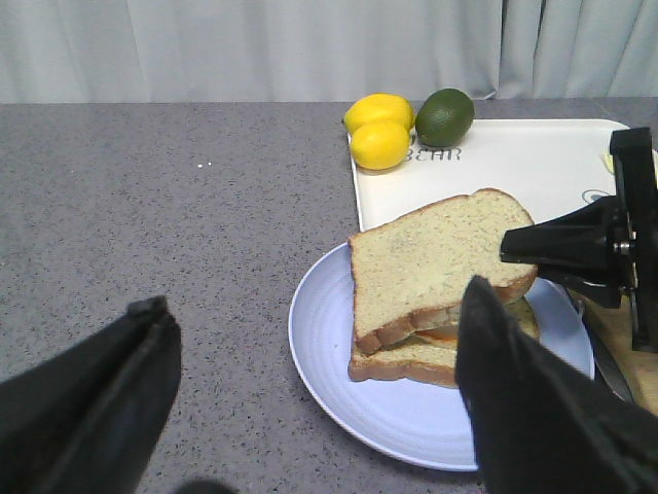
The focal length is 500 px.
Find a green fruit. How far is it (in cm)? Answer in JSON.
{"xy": [444, 118], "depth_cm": 61.3}
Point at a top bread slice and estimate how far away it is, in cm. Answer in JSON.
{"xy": [414, 262], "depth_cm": 39.1}
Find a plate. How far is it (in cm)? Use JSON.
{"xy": [412, 421], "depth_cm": 35.2}
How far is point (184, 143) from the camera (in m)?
0.659
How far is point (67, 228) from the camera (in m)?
0.519
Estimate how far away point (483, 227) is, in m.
0.389
